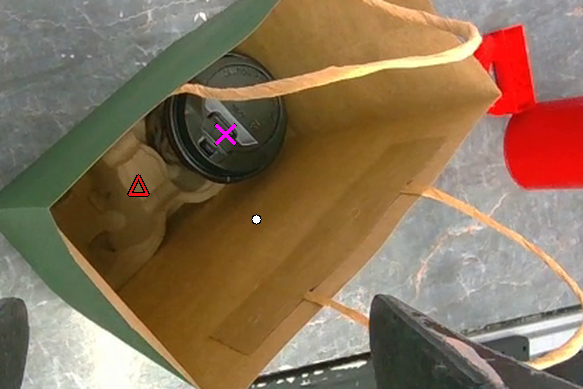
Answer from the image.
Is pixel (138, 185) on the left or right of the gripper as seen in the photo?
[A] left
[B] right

[A]

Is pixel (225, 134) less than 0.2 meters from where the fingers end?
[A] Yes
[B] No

[B]

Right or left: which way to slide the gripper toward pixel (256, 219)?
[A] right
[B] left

[A]

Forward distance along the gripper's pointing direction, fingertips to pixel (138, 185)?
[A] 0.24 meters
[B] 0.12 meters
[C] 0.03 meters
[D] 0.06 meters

[A]

